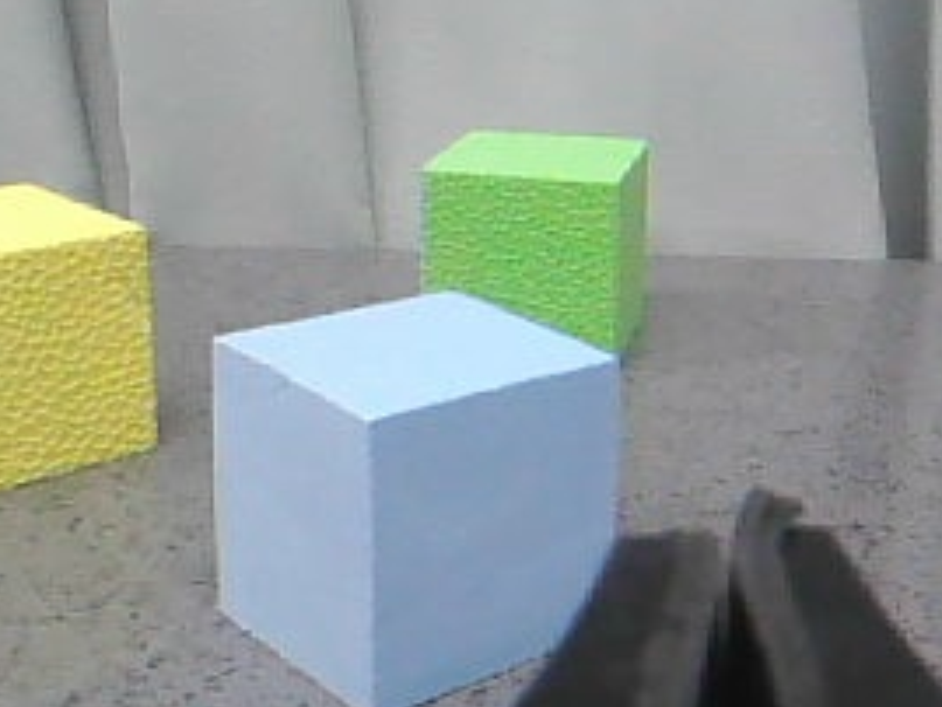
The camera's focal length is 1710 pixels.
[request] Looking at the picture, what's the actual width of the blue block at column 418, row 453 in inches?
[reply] About 3.2 inches.
